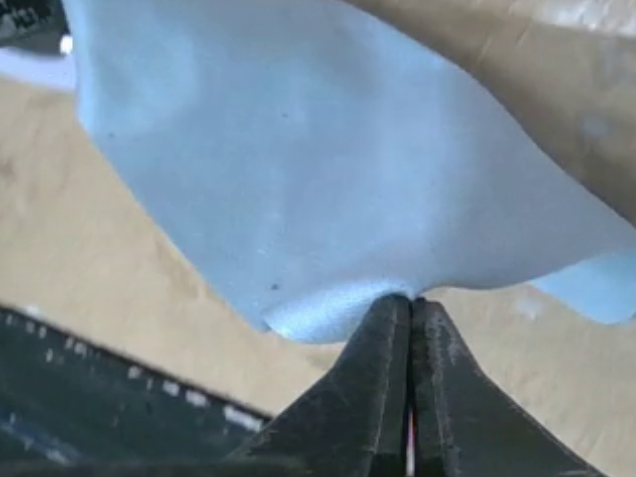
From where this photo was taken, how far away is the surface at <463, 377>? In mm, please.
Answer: 106 mm
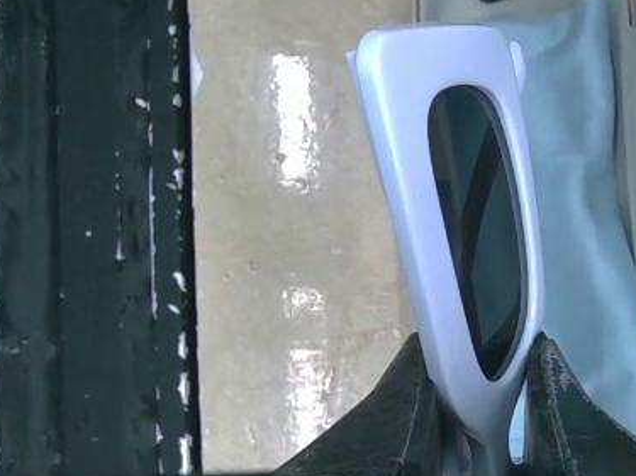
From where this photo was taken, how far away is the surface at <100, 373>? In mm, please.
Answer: 254 mm
